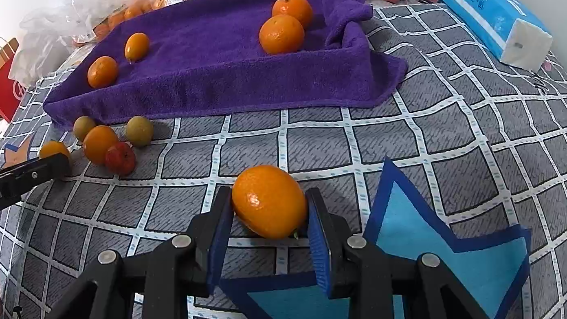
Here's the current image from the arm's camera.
Which has more distance from the camera: the purple towel near (202,75) or the oval orange fruit near (269,202)? Answer: purple towel
open gripper how much for the oval orange fruit near (269,202)? [m] Digits only. Answer: 0.029
